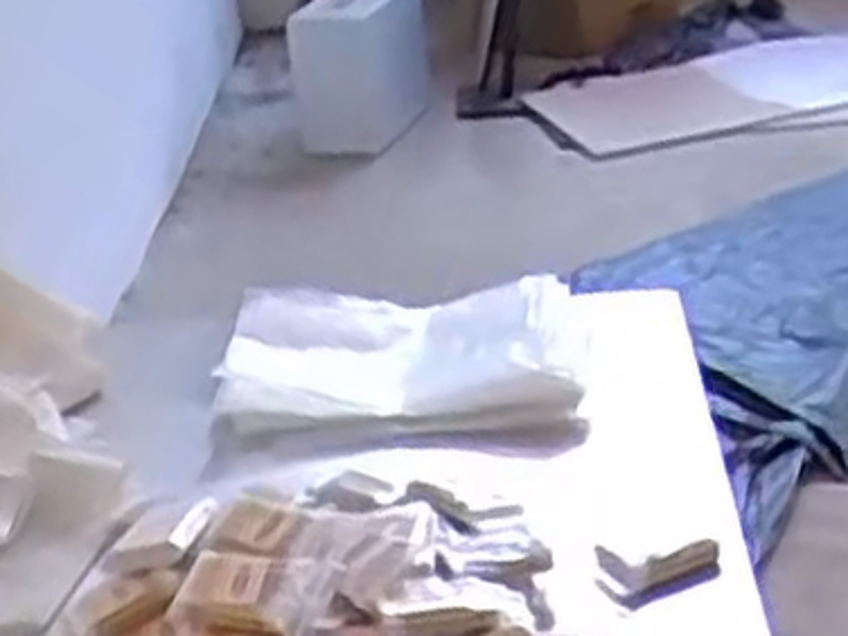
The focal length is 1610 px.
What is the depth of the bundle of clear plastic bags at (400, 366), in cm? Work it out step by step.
Edges: (215, 371), (587, 352)
True size ≈ 30.8 cm
Size in the image = √((587 − 215)² + (371 − 352)²) = 372 px
Distance from the camera = focal length × true size ÷ size in the image = 1610 × 30.8 ÷ 372 = 133.3 cm
